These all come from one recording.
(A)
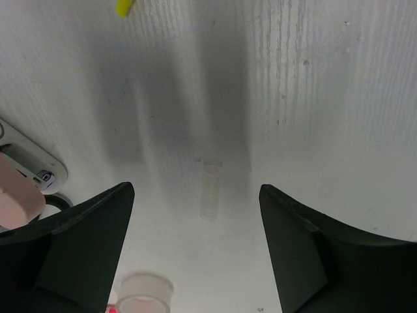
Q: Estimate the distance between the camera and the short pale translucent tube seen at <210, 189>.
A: I'd say 17.6 cm.
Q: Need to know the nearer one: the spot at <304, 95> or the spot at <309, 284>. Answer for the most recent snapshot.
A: The spot at <309, 284> is closest.
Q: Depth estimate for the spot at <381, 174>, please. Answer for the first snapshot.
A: It's 17.1 cm away.
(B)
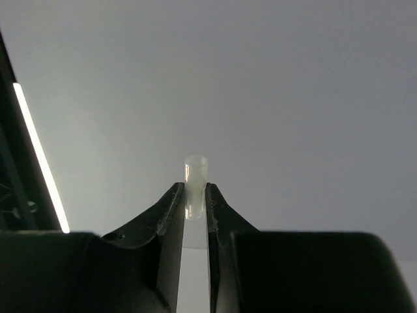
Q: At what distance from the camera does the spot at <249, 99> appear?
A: The camera is 54.0 cm from the spot at <249, 99>.
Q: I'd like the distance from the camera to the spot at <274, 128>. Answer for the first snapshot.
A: I'd say 15.1 cm.
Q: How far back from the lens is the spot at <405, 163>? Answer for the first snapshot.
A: Looks like 16.6 cm.
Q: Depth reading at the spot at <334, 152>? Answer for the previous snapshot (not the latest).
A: Roughly 16.1 cm.
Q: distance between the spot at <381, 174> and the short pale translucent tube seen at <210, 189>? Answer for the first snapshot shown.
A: That's roughly 11.7 cm.
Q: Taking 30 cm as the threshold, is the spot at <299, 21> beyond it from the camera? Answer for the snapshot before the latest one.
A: No
